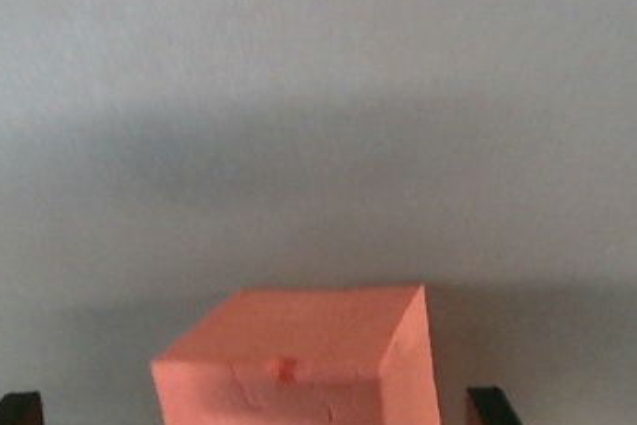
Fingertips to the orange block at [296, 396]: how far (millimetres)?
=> 9mm
